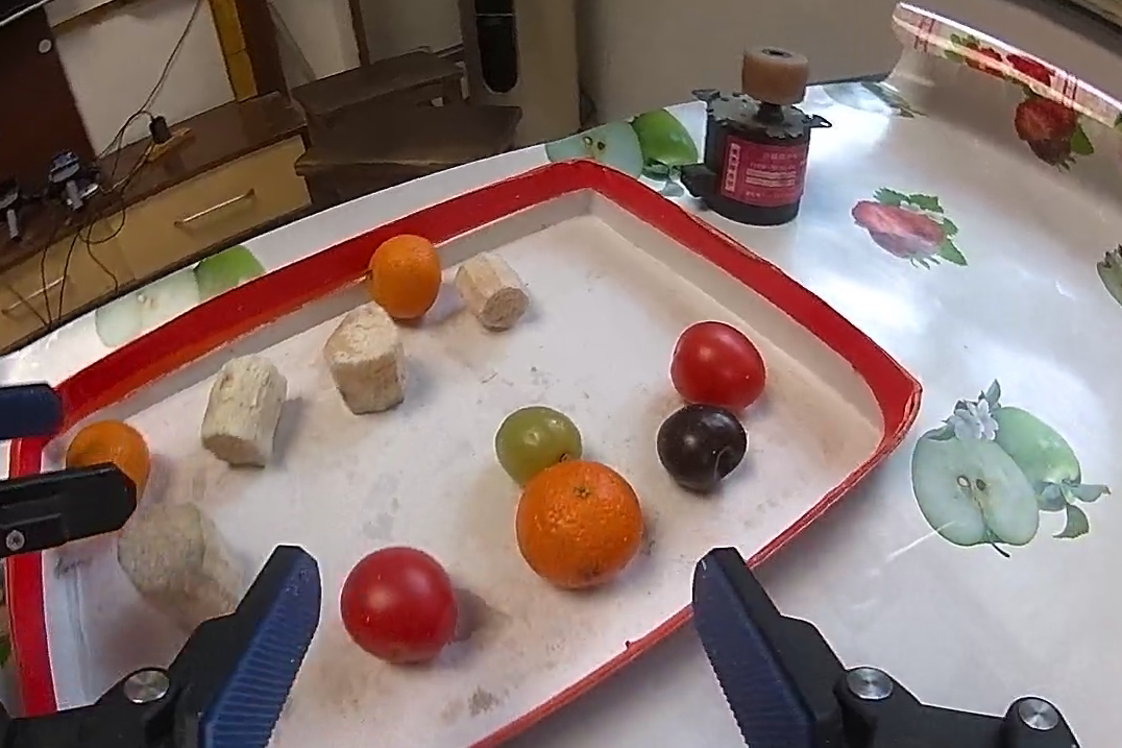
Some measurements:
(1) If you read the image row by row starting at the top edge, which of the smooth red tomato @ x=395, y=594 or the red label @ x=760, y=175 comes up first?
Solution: the red label
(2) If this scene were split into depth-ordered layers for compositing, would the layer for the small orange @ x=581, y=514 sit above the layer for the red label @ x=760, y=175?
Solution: yes
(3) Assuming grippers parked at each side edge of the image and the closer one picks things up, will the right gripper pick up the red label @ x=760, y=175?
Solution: yes
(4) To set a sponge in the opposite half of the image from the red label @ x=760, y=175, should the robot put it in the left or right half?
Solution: left
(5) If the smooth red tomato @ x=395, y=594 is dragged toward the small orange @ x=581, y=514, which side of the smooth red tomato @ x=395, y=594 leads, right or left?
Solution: right
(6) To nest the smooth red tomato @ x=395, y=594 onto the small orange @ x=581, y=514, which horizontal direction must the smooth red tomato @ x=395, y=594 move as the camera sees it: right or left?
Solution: right
